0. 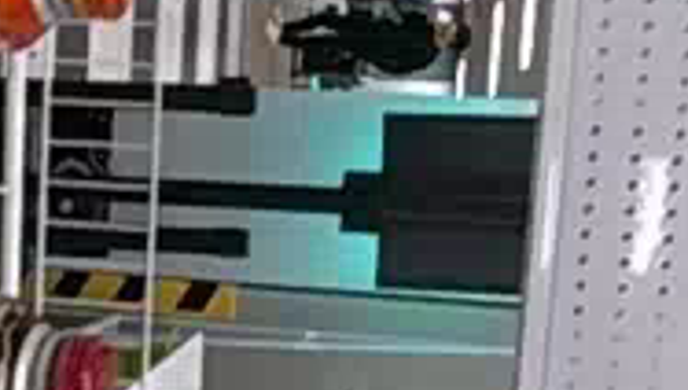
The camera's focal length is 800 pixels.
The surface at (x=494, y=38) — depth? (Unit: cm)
Close to 768 cm.

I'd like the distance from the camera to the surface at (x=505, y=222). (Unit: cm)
Roughly 141 cm.

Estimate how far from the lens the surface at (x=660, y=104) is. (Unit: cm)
It's about 51 cm away.

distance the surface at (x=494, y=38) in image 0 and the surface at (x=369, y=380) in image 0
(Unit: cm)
Estimated: 599 cm.

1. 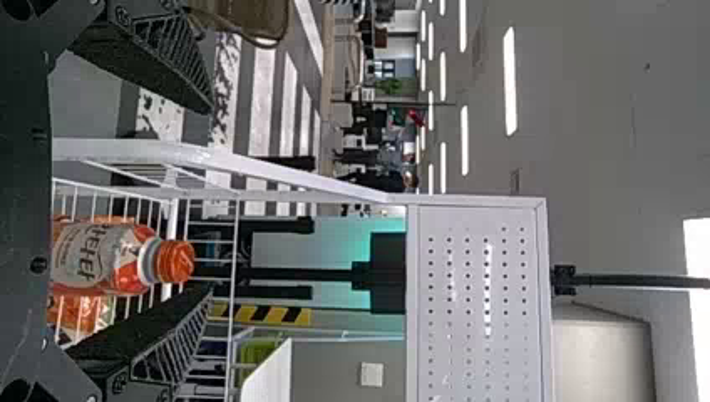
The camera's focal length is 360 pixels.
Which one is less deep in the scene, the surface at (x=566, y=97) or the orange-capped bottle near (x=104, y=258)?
The orange-capped bottle near (x=104, y=258).

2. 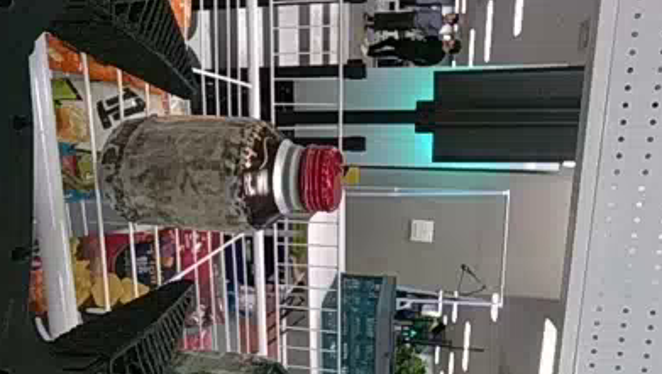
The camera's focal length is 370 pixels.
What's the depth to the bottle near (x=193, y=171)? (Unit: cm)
About 19 cm.

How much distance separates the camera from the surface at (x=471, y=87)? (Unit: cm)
125 cm from the camera.

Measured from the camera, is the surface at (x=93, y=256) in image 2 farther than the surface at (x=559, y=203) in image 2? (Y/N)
N.

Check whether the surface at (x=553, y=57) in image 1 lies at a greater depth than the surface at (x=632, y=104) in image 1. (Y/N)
Y.

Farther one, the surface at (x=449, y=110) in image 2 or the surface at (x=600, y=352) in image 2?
Farther: the surface at (x=449, y=110) in image 2

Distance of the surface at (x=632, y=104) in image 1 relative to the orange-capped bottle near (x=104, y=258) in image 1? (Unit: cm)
That's roughly 284 cm.

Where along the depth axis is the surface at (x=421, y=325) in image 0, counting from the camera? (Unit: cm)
Around 219 cm.

